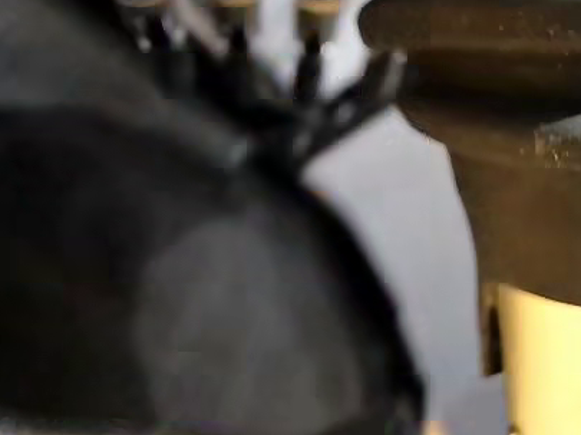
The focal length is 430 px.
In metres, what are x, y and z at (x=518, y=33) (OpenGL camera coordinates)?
(0.025, 0.020, -0.049)

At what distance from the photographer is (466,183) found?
0.064 metres

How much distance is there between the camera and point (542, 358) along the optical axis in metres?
0.070

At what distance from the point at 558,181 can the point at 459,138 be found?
13 millimetres

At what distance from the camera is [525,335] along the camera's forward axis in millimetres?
68

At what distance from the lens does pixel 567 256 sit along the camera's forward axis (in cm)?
5.3

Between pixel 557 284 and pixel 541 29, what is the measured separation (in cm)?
3.0

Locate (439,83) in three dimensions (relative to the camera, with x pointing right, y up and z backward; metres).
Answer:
(0.021, 0.019, -0.062)

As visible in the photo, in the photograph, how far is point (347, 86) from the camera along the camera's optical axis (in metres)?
0.211

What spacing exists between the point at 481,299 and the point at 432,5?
0.145 ft

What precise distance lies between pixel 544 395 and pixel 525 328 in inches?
0.54

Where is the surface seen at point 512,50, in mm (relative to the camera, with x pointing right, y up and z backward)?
(26, 19, -51)

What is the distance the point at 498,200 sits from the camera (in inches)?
2.28

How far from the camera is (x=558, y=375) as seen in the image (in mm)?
69

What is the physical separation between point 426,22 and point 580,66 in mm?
19

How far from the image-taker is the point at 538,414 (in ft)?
0.248

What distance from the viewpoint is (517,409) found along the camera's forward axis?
0.265 ft
